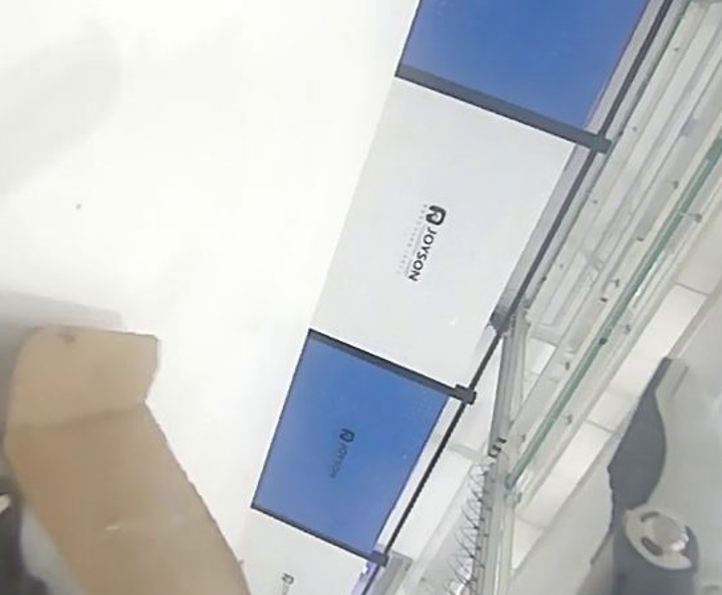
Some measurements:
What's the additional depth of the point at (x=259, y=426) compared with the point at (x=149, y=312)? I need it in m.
0.33 m
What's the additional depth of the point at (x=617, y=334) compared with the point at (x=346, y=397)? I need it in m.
2.48 m
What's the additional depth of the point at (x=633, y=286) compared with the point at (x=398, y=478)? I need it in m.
2.07 m
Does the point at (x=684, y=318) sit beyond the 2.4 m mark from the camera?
Yes
